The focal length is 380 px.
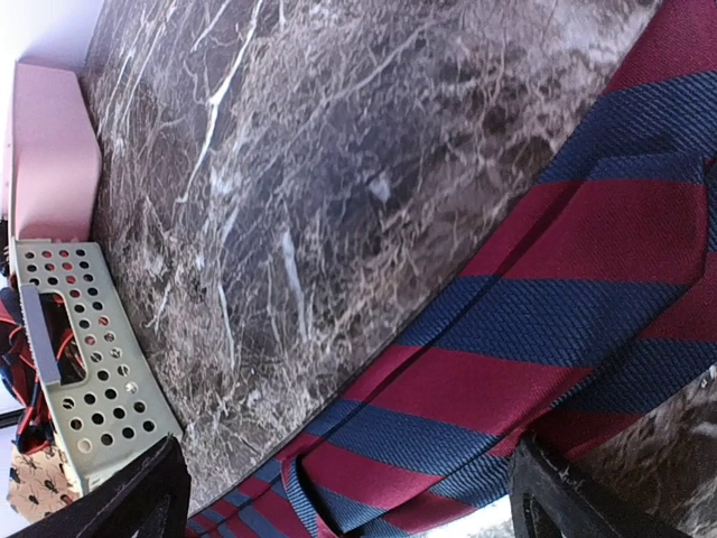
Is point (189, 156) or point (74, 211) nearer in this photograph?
point (189, 156)

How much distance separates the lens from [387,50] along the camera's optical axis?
10.7 cm

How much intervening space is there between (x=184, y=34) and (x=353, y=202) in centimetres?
16.0

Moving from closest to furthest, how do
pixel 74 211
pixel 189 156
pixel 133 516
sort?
pixel 133 516 < pixel 189 156 < pixel 74 211

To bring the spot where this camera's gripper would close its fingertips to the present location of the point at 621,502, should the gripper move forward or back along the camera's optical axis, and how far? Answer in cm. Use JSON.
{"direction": "back", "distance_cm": 3.9}

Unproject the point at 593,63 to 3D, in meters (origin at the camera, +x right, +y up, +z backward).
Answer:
(0.061, 0.051, -0.072)

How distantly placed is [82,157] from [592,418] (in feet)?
1.162

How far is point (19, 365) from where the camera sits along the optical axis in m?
0.241

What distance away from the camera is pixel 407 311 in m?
0.115

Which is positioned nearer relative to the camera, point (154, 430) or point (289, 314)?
point (289, 314)

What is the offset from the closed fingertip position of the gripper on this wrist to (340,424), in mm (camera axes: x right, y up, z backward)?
(-3, -1, -31)

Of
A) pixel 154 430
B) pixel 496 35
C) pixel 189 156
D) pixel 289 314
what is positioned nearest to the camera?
pixel 496 35

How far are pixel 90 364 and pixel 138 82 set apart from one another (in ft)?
0.648

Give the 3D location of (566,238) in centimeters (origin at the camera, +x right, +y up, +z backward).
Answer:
(4.9, 0.7, -7.7)

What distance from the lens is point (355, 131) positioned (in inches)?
4.66

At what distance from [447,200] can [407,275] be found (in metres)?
0.026

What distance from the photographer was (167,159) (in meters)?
0.197

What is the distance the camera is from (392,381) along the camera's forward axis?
0.369 feet

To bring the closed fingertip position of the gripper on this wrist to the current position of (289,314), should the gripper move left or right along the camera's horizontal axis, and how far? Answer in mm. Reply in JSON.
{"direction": "left", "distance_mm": 23}

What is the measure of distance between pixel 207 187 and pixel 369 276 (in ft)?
0.323

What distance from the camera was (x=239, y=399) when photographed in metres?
0.178

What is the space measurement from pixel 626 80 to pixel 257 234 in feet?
0.450

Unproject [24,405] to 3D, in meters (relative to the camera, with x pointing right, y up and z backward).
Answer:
(-0.288, -0.120, -0.242)

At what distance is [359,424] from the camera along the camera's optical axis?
0.118 meters

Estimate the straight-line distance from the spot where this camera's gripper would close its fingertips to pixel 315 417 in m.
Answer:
0.049

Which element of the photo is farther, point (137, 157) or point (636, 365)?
point (137, 157)

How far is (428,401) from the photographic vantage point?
0.332 ft
